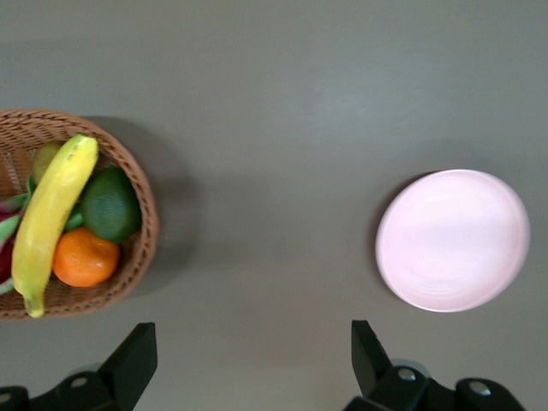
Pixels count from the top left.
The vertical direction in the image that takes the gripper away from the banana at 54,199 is down.
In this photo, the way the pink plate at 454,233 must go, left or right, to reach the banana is left.
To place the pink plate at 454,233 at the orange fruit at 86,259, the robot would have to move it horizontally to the left in the image.
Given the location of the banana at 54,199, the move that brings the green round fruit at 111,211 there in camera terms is 5 cm left, 1 cm up and 2 cm back.
